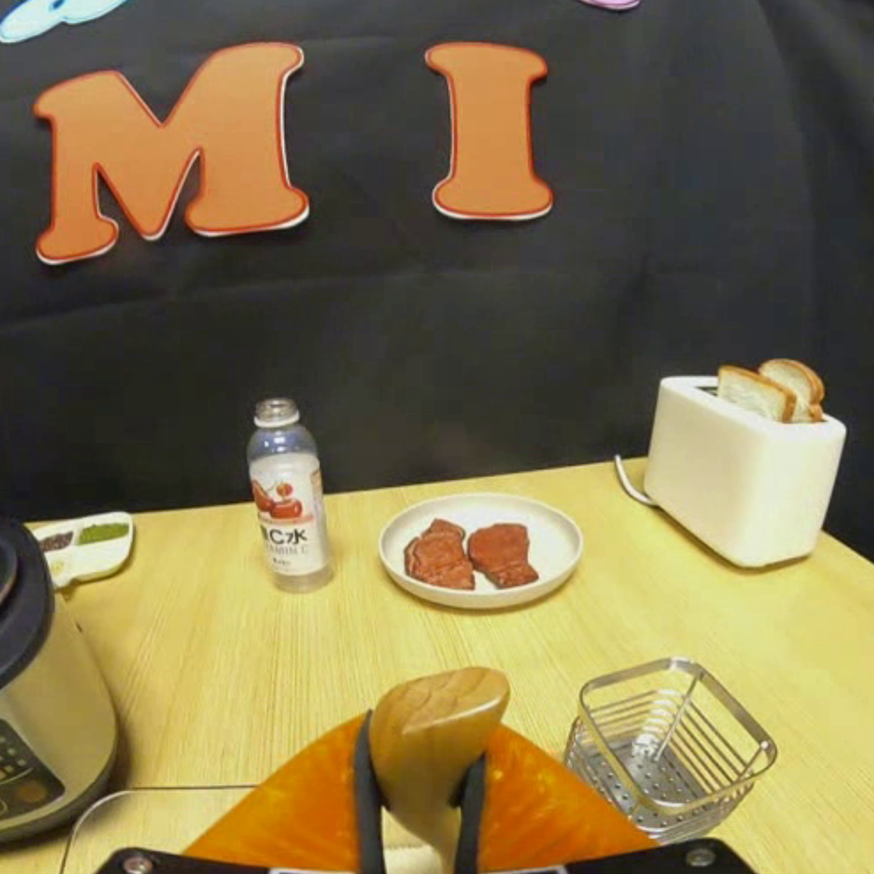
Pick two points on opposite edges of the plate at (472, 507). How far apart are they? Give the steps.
Physical size ≈ 20.0 cm
Opposite edges: (380, 550), (581, 550)
Apparent size = 581 - 380 = 201 px
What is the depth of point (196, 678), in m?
0.40
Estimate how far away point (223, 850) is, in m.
0.07
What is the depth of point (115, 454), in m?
0.71
